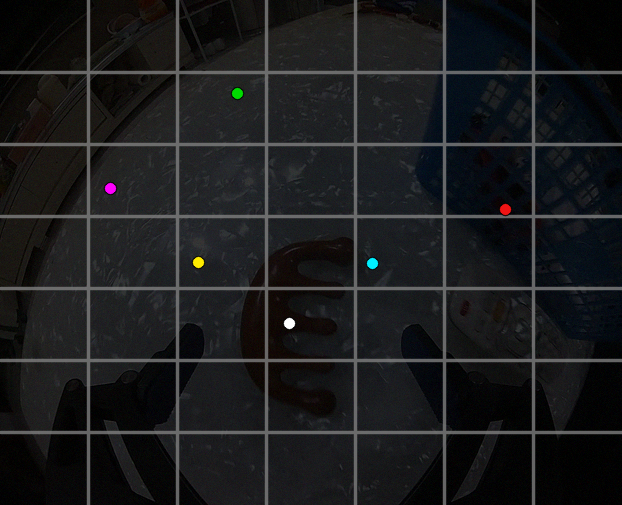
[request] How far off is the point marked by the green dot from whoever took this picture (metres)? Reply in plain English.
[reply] Seen from the camera, the point marked by the green dot lies at a depth of 0.197 m.
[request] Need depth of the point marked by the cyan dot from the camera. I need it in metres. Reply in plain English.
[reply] The depth at the point marked by the cyan dot is 0.143 m.
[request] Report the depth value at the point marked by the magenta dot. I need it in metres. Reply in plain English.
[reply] Seen from the camera, the point marked by the magenta dot lies at a depth of 0.178 m.
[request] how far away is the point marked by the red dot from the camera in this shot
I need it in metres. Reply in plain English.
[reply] The point marked by the red dot sits 0.102 m from the camera.
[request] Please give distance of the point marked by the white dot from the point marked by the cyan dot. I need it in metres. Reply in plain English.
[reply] The estimated distance from the point marked by the cyan dot to the point marked by the white dot is 0.062 m.
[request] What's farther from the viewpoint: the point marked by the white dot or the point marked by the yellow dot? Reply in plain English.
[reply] Looking at the point marked by the white dot and the point marked by the yellow dot, the one further back is the point marked by the yellow dot.
